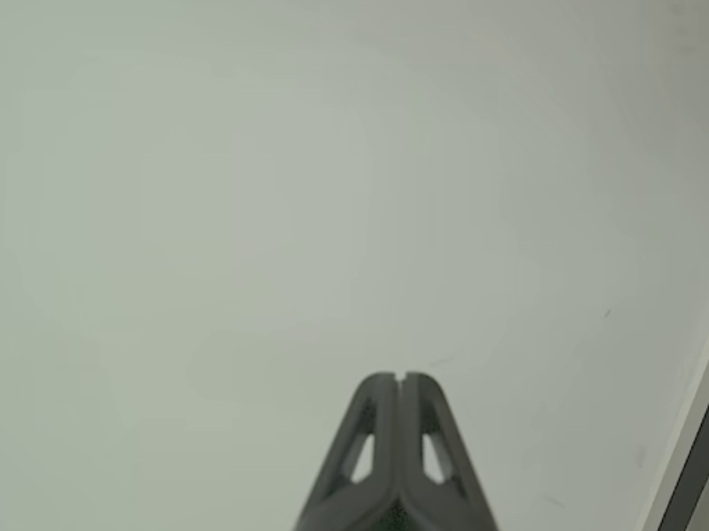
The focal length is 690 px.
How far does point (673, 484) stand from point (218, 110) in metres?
0.682

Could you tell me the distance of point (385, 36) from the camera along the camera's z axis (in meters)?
0.605

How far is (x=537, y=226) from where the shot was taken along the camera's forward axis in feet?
2.212

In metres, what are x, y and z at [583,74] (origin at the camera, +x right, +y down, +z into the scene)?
(0.204, -0.171, 0.614)

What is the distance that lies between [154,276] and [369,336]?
226 millimetres

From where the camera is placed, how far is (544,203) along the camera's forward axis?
663mm

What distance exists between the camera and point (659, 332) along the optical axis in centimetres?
72.1

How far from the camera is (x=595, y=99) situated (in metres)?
0.623

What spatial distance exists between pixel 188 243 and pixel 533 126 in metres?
0.348

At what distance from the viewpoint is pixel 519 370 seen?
0.744 metres

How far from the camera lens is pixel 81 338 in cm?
72.8

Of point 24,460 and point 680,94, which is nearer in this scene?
point 680,94

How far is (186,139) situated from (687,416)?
628 mm

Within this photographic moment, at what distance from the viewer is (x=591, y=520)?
2.748ft

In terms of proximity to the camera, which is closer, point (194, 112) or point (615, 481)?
point (194, 112)

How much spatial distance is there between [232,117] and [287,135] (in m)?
0.051

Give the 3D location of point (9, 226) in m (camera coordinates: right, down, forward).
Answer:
(-0.328, -0.035, 0.676)

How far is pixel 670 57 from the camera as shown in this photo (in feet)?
1.992

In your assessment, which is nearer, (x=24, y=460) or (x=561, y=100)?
(x=561, y=100)

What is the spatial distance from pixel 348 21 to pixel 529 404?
1.469 feet

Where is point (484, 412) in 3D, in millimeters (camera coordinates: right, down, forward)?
(150, 170, 766)
